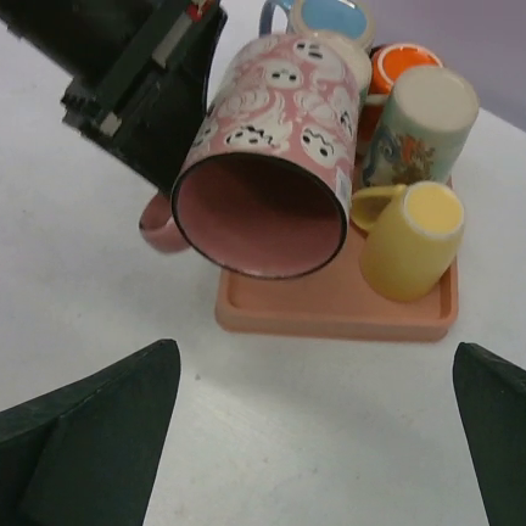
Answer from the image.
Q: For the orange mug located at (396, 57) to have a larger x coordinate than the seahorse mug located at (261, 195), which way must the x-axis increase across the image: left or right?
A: Right.
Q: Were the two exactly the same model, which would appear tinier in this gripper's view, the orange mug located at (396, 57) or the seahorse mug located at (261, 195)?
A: The orange mug.
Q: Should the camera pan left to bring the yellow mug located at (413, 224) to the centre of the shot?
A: No.
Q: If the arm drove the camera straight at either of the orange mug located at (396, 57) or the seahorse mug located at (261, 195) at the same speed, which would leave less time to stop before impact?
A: The seahorse mug.
